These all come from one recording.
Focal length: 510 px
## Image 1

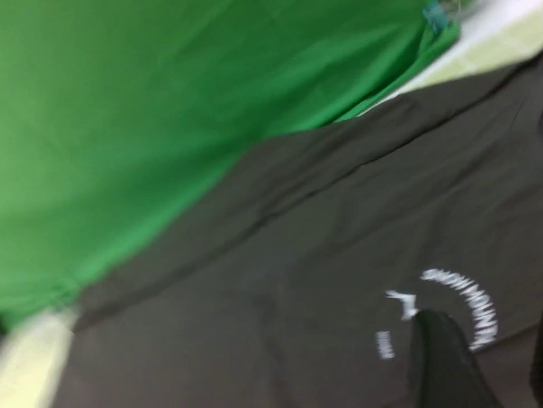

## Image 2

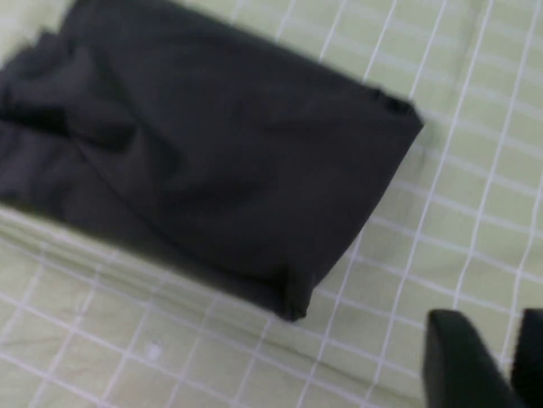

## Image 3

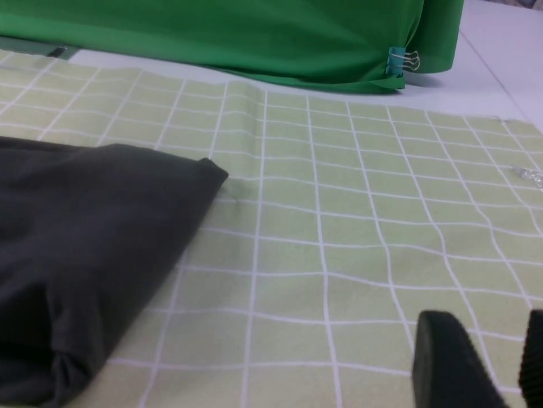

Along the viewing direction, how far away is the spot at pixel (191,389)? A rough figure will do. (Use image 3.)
around 27 centimetres
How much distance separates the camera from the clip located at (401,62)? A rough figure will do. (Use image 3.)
around 66 centimetres
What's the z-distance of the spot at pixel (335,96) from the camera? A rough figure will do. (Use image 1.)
around 67 centimetres
